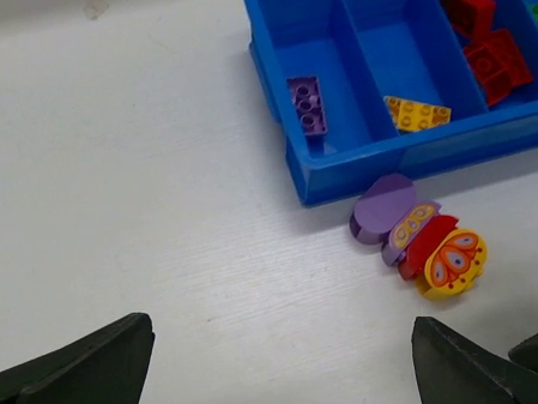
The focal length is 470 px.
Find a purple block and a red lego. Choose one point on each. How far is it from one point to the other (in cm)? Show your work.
Purple block: at (390, 199), depth ~ 41.0 cm
Red lego: at (490, 71), depth ~ 43.9 cm
Offset across the image ~ 16.1 cm
Depth offset = 43.9 - 41.0 = 2.9 cm
Straight-line distance = sqrt(offset across the image**2 + depth offset**2) = sqrt(16.1**2 + 2.9**2) = 16.4 cm
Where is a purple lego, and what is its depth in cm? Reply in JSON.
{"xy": [303, 88], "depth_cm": 44.1}
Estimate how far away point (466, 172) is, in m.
0.457
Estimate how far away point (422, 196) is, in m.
0.447
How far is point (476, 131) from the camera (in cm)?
38.3
